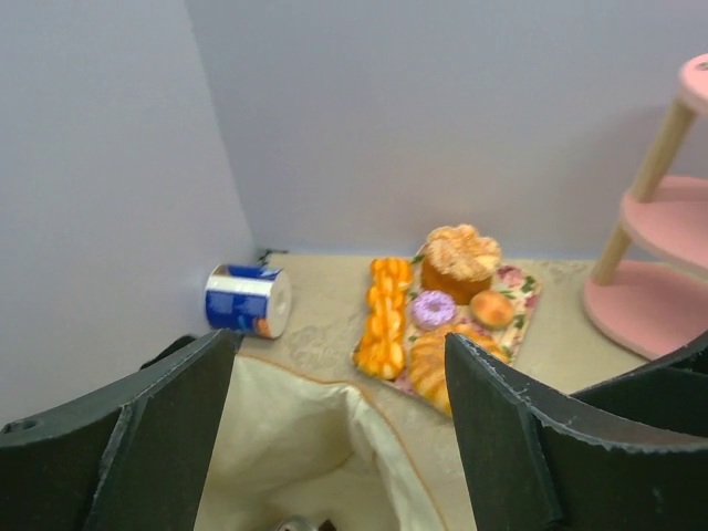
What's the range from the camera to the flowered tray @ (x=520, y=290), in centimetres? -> 71.5 cm
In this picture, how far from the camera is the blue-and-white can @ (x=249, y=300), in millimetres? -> 617 mm
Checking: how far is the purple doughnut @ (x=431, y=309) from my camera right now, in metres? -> 0.662 m
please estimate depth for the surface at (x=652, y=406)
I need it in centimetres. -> 22.6 cm
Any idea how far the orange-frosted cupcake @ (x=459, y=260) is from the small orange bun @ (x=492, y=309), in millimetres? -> 88 mm
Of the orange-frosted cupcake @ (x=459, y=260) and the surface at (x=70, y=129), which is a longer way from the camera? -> The orange-frosted cupcake @ (x=459, y=260)
